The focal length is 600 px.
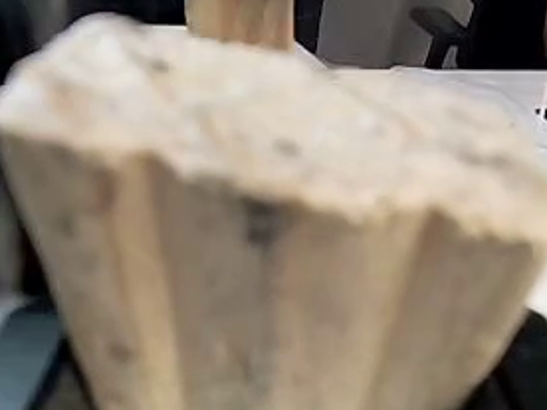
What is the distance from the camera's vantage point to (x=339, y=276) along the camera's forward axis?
0.186 ft

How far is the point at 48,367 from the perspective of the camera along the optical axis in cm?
6.2

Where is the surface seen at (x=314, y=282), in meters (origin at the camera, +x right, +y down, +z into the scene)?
(0.004, 0.007, 0.057)

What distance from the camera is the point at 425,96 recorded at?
0.070 meters

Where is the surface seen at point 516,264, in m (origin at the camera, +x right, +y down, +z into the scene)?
(0.023, 0.006, 0.057)

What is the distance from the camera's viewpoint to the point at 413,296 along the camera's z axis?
0.190 ft

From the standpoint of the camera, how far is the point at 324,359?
62 mm

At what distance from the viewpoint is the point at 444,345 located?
0.061 metres

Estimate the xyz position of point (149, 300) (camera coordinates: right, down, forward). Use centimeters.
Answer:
(-1.2, 0.9, 5.8)

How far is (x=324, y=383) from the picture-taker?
63mm

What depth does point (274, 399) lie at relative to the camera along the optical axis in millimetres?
65

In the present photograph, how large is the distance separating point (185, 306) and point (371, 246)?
0.019m

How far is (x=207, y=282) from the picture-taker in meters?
0.057
